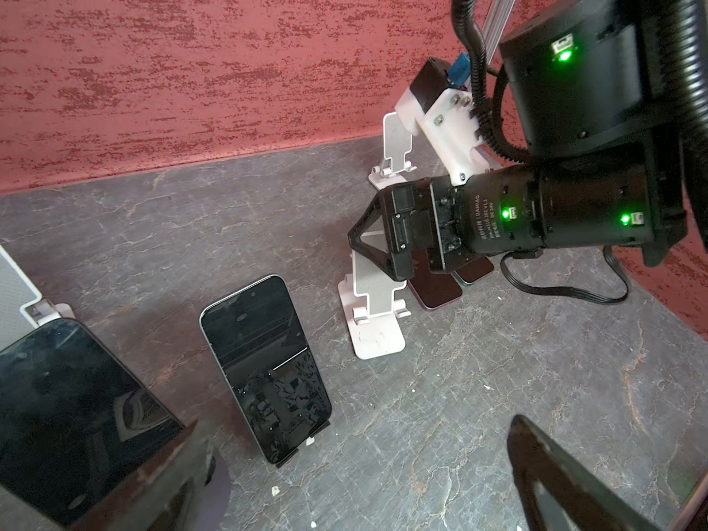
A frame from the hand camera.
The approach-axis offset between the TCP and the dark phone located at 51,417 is 5.3 centimeters.
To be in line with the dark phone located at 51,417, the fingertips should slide 17.8 centimeters left.
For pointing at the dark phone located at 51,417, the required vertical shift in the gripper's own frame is down.
